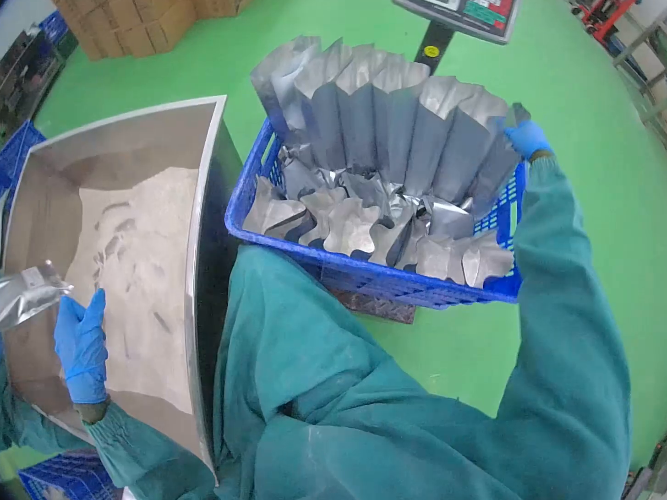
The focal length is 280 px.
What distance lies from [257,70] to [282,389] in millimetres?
556

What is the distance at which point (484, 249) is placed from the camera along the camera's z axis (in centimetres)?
68.4

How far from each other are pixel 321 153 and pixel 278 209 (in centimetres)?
18.3

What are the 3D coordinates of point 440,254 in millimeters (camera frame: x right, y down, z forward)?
(266, 12, 671)

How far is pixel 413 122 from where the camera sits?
47.8 centimetres

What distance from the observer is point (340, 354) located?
428 millimetres

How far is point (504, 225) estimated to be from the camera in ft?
1.958

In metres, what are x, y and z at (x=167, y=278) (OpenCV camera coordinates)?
(-0.564, 0.095, 0.832)

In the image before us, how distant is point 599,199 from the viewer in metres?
1.022

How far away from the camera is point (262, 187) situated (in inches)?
22.26

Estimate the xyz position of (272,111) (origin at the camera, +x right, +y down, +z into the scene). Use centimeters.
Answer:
(-11.9, -25.8, 47.6)

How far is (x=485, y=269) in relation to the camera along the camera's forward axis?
2.248 ft

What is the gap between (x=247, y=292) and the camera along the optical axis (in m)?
0.434

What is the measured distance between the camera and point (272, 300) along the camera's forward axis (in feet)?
1.389
